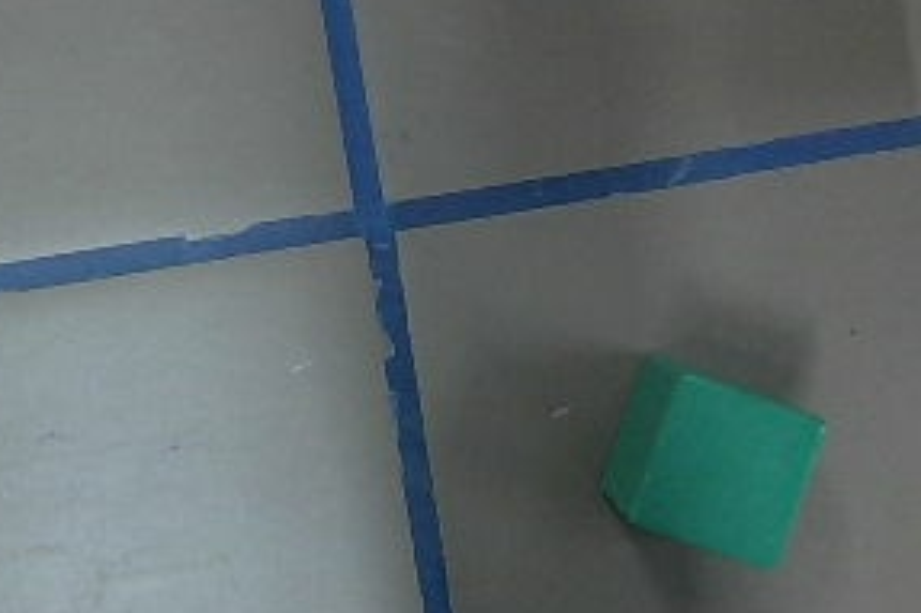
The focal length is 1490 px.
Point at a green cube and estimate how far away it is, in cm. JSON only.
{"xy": [717, 463], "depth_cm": 44.8}
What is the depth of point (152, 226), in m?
0.489
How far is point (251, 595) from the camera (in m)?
0.498
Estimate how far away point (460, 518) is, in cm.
49.9
